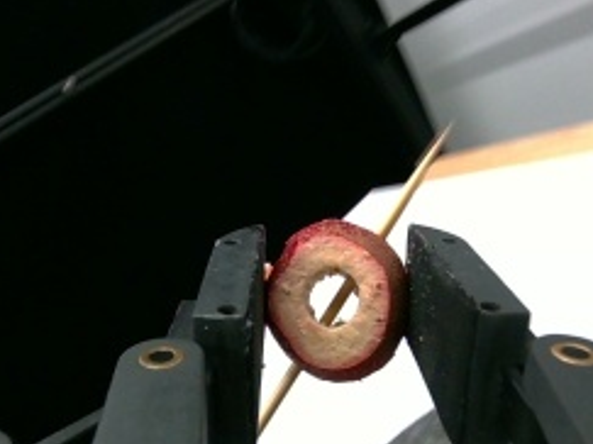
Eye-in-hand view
<question>How far from the camera would you say point (589, 3) is? Tell me briefly.</question>
<answer>Around 1.32 m.</answer>
<question>What's the distance from my viewpoint to point (333, 176)? Tell me briefly.</question>
<answer>1.61 m.</answer>
<question>For my depth test, please say which of point (213, 118) and point (460, 115) is the farther object. Tell me briefly.</question>
<answer>Point (460, 115).</answer>
<question>what is distance of point (208, 181) to the camera
Tell me briefly.</question>
<answer>Somewhere near 1.41 m.</answer>
<question>Can you measure point (589, 3) to point (213, 118)? Tell me briefly.</question>
<answer>Approximately 0.98 m.</answer>
<question>depth of point (142, 330)
Answer in a sentence.</question>
<answer>The depth is 1.32 m.</answer>
<question>How far is point (208, 181) to point (333, 176)? Answer in a sentence.</question>
<answer>The distance is about 0.40 m.</answer>
<question>Along the viewing direction, how far away is point (89, 59)? Answer in a sentence.</question>
<answer>I'd say 1.26 m.</answer>
